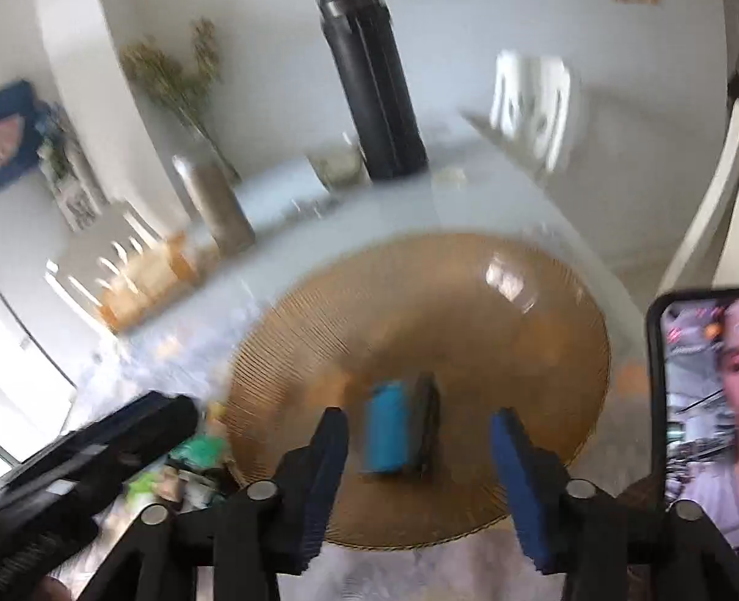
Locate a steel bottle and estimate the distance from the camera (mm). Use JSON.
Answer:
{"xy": [211, 206], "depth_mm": 559}

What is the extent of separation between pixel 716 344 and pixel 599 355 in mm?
85

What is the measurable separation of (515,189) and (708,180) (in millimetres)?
1276

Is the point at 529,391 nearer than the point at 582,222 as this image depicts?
Yes

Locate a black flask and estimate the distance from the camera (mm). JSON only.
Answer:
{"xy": [373, 83], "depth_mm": 518}

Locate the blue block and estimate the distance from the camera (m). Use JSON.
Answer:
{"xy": [386, 429], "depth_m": 0.251}

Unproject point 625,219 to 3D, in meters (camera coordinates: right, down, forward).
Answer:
(0.944, -0.321, 1.149)

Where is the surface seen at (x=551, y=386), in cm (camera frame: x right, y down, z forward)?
(12.6, 6.0, 23.6)

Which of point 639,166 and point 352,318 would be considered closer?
point 352,318

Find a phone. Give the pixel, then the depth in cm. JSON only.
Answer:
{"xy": [718, 407], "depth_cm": 9.9}

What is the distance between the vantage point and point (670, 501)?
0.330 feet

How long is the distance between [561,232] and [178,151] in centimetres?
99.0

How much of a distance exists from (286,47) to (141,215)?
60.3 cm

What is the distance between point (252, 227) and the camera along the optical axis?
2.251ft

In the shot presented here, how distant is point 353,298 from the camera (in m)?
0.346

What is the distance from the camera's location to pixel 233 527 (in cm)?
6.4

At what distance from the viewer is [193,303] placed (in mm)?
534

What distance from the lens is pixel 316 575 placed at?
202 millimetres

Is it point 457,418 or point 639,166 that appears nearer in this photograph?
point 457,418

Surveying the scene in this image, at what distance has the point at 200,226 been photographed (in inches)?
33.03

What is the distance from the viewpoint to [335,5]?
45.5 cm
